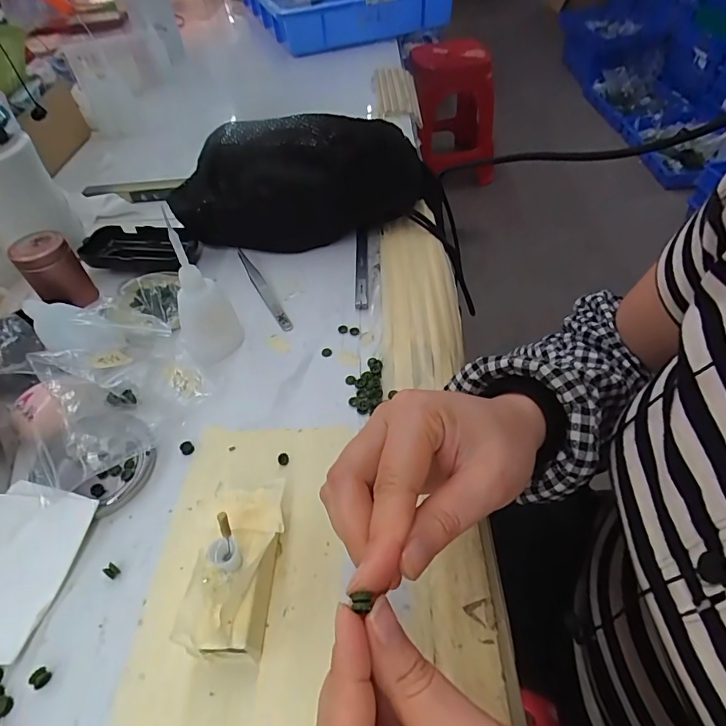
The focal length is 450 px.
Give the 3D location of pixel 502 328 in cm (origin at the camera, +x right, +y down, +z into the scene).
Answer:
(52.2, -12.8, 169.8)

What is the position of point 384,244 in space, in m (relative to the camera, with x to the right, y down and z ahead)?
(0.022, -0.118, 0.455)

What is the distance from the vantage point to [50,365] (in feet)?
1.002

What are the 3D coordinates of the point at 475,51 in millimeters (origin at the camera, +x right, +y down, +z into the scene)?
(472, -1308, 1906)

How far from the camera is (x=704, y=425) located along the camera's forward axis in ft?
0.676

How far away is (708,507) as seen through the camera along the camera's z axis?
0.642 feet

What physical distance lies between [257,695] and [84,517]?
0.489ft

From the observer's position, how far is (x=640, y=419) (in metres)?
0.246

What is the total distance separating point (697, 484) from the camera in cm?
20.4

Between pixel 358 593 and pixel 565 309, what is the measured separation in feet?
5.810

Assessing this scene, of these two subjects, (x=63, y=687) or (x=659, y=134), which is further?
(x=659, y=134)

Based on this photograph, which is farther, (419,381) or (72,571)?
(419,381)

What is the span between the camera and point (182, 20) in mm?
1104

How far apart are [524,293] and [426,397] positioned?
1.603 metres

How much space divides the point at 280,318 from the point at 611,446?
0.272 m

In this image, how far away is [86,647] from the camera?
0.245m

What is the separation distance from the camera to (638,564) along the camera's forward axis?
0.728 ft

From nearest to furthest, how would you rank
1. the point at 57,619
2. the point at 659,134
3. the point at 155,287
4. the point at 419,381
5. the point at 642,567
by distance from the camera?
the point at 642,567 < the point at 57,619 < the point at 419,381 < the point at 155,287 < the point at 659,134

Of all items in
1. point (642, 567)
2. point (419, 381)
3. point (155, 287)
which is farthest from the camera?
point (155, 287)

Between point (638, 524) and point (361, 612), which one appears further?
point (638, 524)

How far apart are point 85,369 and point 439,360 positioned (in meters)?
0.257

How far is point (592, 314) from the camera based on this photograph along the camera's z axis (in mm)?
376

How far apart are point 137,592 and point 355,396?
183 millimetres
